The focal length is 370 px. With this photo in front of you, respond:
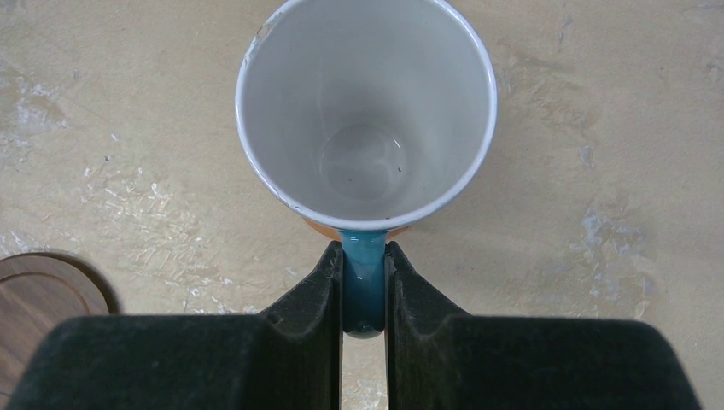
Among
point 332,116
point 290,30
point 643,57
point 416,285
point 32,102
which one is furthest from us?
point 643,57

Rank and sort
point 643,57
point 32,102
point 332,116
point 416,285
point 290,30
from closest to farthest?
point 416,285 → point 290,30 → point 332,116 → point 32,102 → point 643,57

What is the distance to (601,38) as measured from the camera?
0.775ft

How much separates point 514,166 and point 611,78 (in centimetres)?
8.7

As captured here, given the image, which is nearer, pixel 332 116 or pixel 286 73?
pixel 286 73

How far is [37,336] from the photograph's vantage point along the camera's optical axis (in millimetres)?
206

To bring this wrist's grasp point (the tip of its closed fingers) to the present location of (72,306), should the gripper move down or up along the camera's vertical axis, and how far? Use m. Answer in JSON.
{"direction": "down", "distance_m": 0.039}

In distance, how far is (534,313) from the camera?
0.227m

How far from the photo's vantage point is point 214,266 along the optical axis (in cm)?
21.8

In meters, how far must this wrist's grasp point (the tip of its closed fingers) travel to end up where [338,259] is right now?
0.030

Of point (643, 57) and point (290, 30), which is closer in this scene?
point (290, 30)

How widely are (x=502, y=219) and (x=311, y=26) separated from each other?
160mm

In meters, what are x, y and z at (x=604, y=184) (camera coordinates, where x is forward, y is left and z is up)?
(0.233, -0.149, 0.017)

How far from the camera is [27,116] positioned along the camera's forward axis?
21.5cm

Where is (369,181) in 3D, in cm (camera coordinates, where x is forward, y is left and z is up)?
(20.0, 0.0, 1.6)

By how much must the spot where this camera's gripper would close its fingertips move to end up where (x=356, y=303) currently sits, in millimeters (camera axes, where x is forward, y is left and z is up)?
(-22, 3, -17)

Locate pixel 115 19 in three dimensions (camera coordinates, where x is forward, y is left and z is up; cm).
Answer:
(22.0, 15.2, 11.5)

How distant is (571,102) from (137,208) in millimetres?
274

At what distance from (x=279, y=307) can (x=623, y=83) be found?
26.0 centimetres

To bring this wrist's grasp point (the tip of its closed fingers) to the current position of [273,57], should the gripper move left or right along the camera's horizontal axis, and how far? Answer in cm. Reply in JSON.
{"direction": "left", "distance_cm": 3.0}

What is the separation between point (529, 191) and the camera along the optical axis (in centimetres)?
23.0

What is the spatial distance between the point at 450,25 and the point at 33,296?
25.6 centimetres

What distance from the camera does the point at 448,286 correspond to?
225 mm

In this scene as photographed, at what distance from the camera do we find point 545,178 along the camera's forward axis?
23.1cm

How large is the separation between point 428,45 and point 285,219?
0.429ft

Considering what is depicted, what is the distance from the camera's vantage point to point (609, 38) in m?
0.236

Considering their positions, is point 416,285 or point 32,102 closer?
point 416,285
